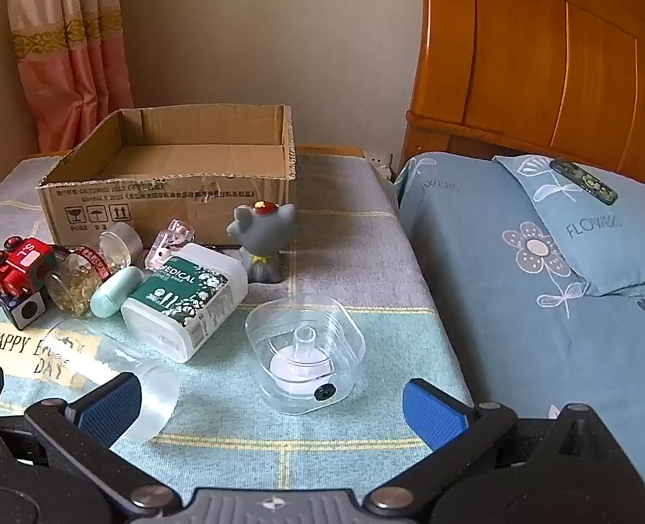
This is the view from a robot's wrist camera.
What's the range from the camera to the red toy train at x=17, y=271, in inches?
Around 10.3 in.
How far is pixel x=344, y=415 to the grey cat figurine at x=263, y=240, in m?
Around 0.155 m.
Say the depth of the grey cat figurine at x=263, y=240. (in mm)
Around 334 mm.
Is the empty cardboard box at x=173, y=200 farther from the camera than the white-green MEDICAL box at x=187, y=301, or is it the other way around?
The empty cardboard box.
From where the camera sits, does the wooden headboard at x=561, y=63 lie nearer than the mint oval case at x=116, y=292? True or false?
False.
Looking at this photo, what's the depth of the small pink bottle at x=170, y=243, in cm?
Around 33.5 cm.
